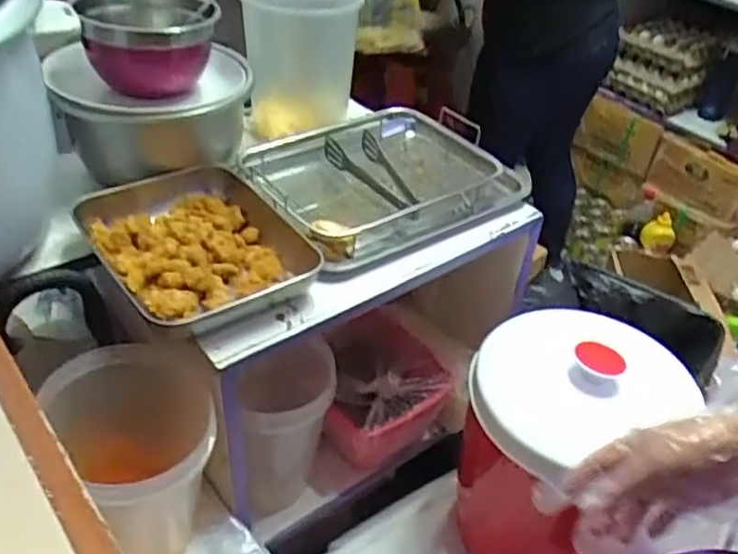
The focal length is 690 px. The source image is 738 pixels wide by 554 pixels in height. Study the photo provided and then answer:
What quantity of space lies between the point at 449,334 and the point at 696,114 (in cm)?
149.9

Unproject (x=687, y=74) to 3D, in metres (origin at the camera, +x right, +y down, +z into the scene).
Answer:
(0.973, -0.617, 2.103)

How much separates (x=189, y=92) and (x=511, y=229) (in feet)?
1.461

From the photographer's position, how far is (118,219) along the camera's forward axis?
78.1cm

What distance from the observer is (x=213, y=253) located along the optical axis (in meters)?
0.749

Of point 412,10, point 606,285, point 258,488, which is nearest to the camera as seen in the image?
point 258,488

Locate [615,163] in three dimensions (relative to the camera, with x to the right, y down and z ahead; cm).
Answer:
(77.6, -35.7, 217.0)

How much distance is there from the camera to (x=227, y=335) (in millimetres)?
684

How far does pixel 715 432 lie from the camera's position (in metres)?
0.477

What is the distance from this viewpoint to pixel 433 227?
83.8 cm

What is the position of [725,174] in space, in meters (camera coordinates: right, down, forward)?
(1.042, -0.298, 2.011)

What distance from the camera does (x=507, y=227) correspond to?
885 millimetres

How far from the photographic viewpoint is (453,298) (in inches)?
40.97

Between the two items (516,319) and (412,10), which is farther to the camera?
(412,10)

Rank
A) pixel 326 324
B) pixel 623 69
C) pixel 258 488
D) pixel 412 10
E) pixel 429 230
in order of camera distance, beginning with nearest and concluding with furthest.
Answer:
pixel 326 324 < pixel 429 230 < pixel 258 488 < pixel 412 10 < pixel 623 69

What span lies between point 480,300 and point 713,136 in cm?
145.8

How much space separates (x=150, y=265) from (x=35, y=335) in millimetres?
331

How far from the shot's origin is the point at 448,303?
1041 millimetres

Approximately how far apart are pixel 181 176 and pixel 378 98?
0.952 meters

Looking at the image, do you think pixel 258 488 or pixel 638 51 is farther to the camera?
pixel 638 51

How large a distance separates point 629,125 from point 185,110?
67.47 inches

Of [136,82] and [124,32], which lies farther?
[136,82]

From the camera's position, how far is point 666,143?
2.117 metres
